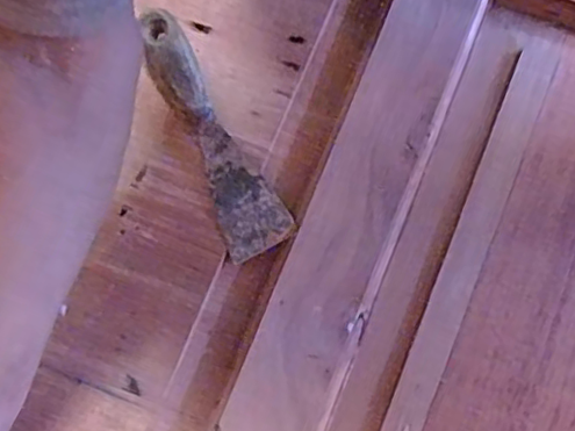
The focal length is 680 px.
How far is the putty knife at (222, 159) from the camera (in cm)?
45.3
